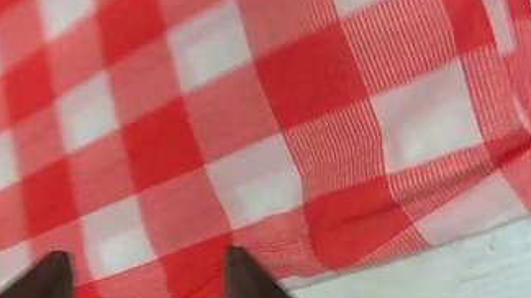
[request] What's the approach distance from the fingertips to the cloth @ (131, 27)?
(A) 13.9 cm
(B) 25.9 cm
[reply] A
